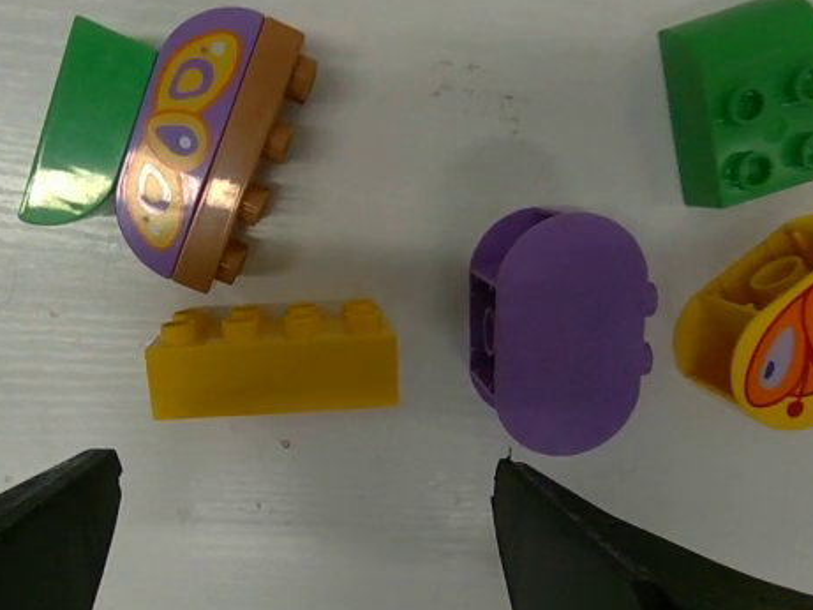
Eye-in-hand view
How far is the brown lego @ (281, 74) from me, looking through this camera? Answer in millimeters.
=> 155 millimeters
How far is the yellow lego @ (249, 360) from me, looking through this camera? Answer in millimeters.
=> 175 millimeters
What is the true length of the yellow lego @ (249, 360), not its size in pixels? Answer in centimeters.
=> 6.3 centimeters
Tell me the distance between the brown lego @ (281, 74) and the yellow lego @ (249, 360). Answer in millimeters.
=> 67 millimeters
